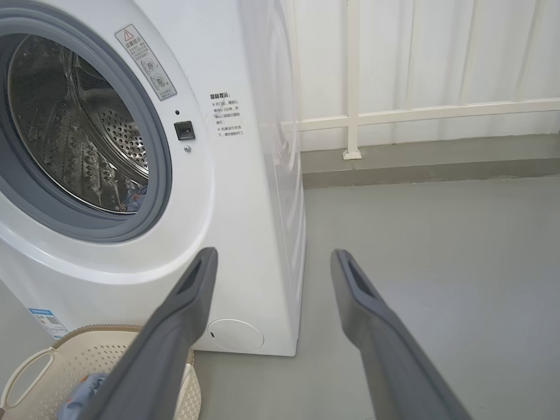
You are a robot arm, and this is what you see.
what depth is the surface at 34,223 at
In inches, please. 18.1 in.
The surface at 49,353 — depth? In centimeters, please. 47.4 cm.
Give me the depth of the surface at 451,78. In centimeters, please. 100.5 cm.
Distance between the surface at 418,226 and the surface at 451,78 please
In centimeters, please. 55.5 cm.
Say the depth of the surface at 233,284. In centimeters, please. 45.5 cm.
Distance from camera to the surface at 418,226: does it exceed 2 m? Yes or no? No.
